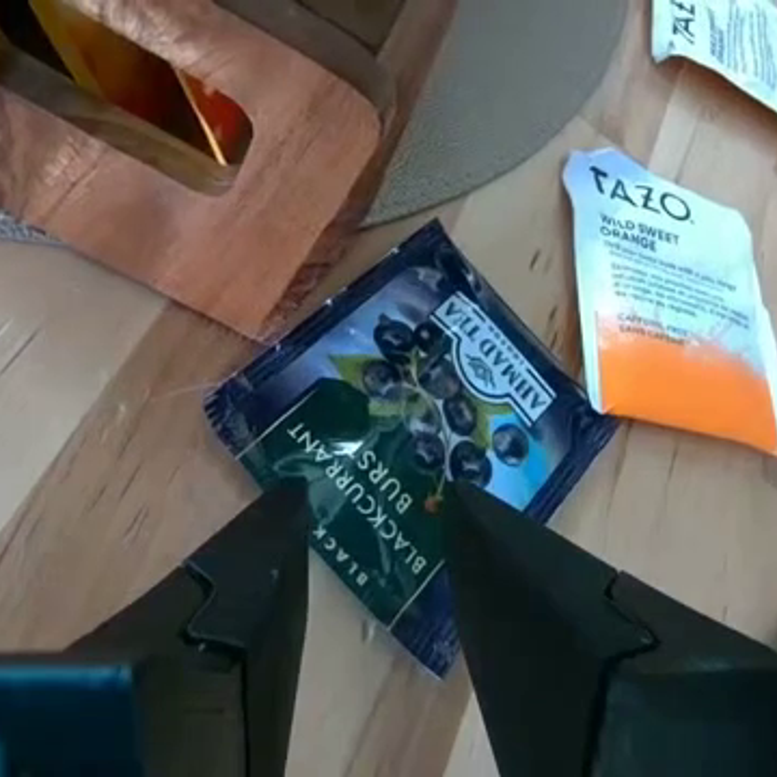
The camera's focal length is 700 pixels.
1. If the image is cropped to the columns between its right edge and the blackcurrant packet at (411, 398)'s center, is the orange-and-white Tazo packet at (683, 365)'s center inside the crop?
yes
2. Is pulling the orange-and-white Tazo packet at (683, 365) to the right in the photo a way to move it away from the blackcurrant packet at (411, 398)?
yes
